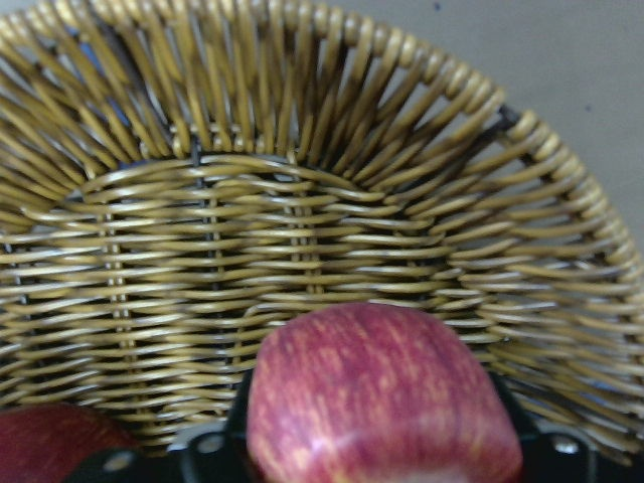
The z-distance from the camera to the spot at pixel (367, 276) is 6.6 in.
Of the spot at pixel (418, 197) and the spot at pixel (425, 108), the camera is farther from the spot at pixel (418, 197).
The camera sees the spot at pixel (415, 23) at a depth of 5.7 in.
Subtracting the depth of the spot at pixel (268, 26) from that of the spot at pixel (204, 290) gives 2.1 in.
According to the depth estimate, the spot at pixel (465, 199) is 5.7 in from the camera.
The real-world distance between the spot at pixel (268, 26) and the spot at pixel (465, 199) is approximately 3.0 in.
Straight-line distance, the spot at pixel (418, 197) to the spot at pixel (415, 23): 2.1 in.
